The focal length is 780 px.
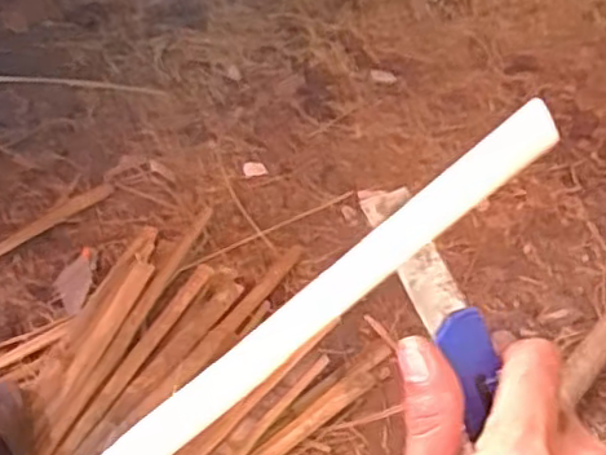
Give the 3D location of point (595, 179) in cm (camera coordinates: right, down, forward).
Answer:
(40.1, -5.8, 117.5)

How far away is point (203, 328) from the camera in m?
0.900

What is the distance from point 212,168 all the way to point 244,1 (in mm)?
329

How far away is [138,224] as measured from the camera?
103.1 centimetres

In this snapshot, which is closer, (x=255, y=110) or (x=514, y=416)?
(x=514, y=416)

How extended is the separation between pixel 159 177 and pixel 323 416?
0.406m

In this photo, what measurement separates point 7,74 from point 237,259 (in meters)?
0.440

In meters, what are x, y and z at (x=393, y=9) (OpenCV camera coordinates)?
(0.136, -0.337, 1.352)

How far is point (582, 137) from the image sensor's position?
1219 mm

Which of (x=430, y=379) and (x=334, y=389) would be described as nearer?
(x=430, y=379)

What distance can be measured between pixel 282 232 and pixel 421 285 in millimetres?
785

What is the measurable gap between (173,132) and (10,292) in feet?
1.086

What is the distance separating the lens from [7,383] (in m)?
0.829

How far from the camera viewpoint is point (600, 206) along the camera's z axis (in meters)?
1.145

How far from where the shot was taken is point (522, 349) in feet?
0.921

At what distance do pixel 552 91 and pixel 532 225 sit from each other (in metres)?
0.264

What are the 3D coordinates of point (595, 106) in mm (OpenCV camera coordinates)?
(423, -167, 1262)

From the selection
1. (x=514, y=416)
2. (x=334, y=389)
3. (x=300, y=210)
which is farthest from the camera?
(x=300, y=210)

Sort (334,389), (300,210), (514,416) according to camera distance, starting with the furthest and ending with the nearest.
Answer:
(300,210), (334,389), (514,416)

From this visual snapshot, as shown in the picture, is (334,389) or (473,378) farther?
(334,389)

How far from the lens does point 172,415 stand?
0.259 m

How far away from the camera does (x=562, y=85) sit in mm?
1283

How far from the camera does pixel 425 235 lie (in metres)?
0.259
